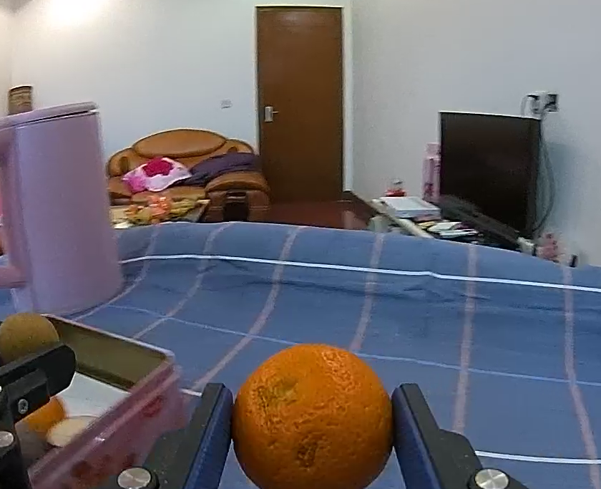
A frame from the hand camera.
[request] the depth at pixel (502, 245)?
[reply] 156.6 centimeters
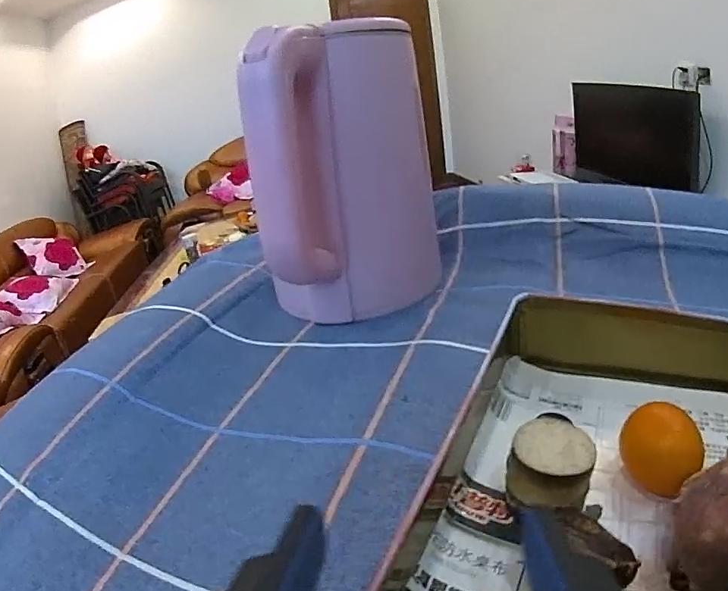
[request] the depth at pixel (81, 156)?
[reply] 333.9 centimeters
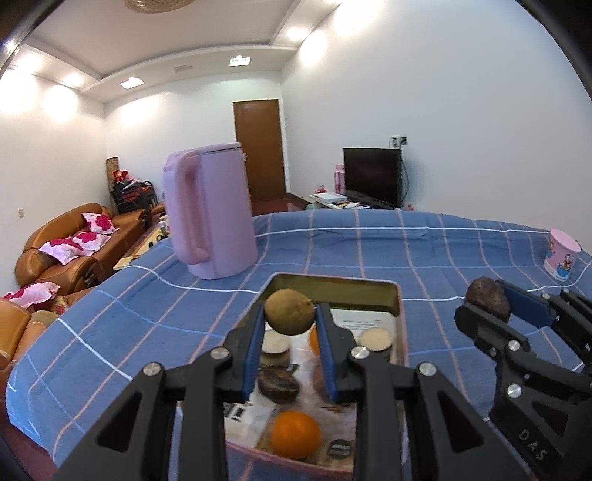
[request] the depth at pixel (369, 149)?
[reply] 164.1 centimeters
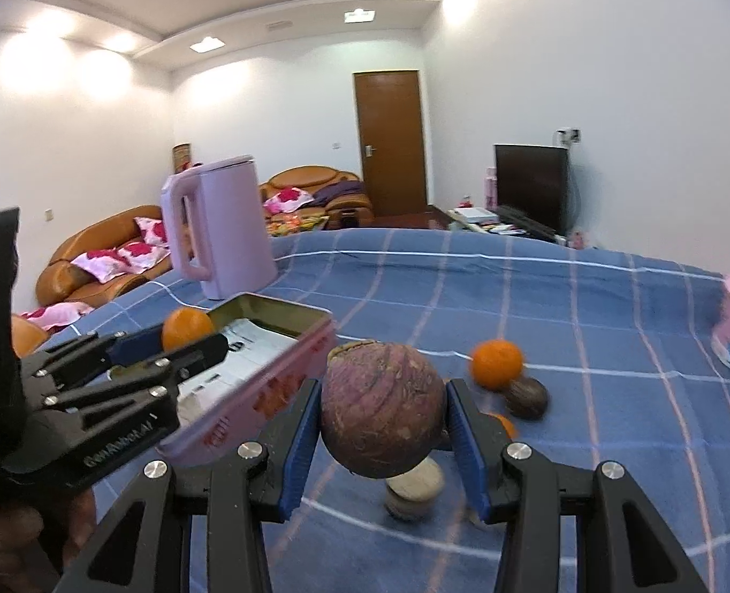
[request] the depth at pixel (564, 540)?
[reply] 12.1 centimeters
